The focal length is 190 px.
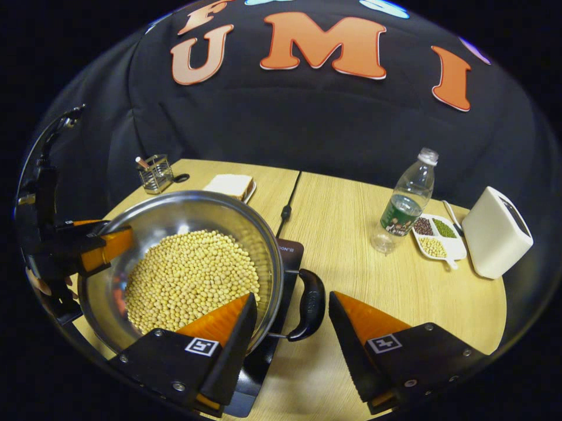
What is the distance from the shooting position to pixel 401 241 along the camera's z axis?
0.982 feet

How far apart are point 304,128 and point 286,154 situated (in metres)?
0.122

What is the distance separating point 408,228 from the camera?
27.1 centimetres

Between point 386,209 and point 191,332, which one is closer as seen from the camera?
point 191,332

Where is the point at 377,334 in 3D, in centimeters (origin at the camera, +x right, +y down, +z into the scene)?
(5.0, 7.1, 7.0)

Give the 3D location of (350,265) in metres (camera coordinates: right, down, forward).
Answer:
(0.123, 0.107, 0.309)

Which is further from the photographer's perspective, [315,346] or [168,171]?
[168,171]

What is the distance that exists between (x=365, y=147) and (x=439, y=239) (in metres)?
0.378

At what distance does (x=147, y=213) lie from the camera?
23.4 cm

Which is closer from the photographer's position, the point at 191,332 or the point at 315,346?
the point at 191,332

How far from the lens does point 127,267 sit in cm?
19.8

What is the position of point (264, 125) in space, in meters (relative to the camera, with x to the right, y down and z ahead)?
(-0.052, -0.317, 0.575)

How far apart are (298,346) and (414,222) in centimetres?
27.8

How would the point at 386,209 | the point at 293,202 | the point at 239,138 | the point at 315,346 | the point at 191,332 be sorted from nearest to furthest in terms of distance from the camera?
1. the point at 191,332
2. the point at 315,346
3. the point at 386,209
4. the point at 293,202
5. the point at 239,138

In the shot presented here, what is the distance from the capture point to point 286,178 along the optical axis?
1.826ft

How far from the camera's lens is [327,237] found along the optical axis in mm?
367

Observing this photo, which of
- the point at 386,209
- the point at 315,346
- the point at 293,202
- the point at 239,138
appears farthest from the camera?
the point at 239,138

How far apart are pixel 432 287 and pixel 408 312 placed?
0.280ft

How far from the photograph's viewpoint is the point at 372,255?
12.91 inches

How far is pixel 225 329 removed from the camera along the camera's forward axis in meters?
0.086

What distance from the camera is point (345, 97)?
45.2 cm

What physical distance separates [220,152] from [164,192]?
0.885 ft

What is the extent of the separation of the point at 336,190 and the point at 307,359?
0.453 metres
